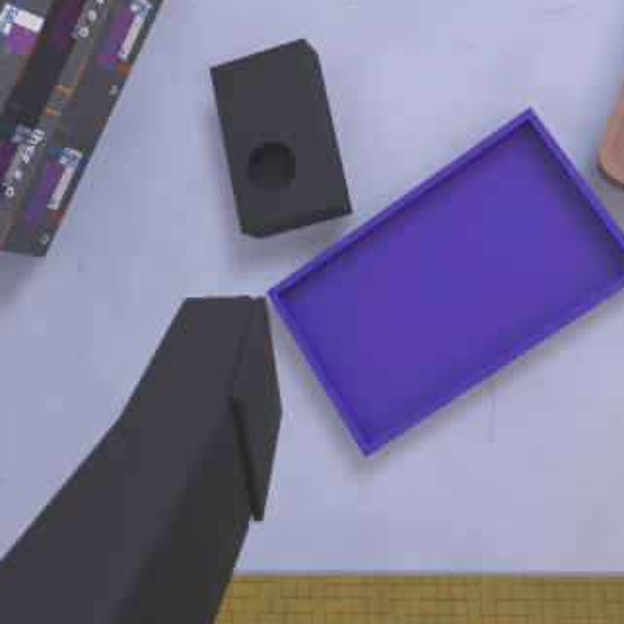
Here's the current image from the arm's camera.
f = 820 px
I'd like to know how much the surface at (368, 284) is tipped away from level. 0 deg
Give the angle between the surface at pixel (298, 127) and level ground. 0 deg
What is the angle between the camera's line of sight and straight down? 19 deg
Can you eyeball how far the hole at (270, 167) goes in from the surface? 0.9 cm
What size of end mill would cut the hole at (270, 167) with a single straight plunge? 1.8 cm
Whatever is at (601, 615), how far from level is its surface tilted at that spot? 0 deg
